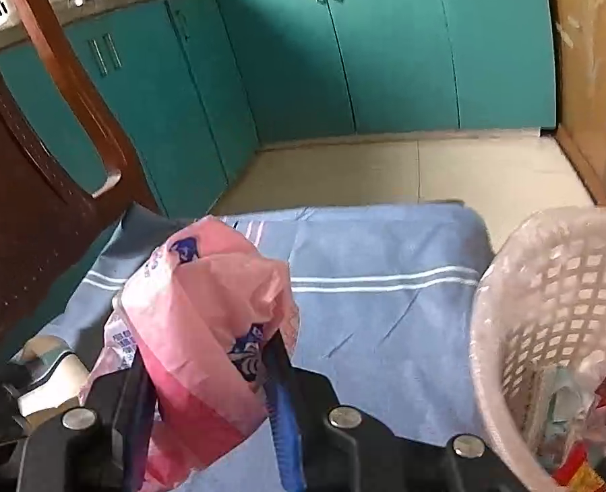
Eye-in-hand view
Compared with pixel (231, 133), is pixel (124, 40) closer to the camera?
=> Yes
Is pixel (546, 341) less than 190mm from the camera?
=> No
Relative to pixel (189, 303), how far back does pixel (439, 139) sit?
=> Around 1460mm deeper.
how far away is pixel (253, 410) from the camera in this shot
=> 101mm or so.
Measure pixel (439, 139) to pixel (231, 133), straight line.
=> It's about 818mm.
Distance of pixel (377, 121) from the lens?
=> About 1573mm.
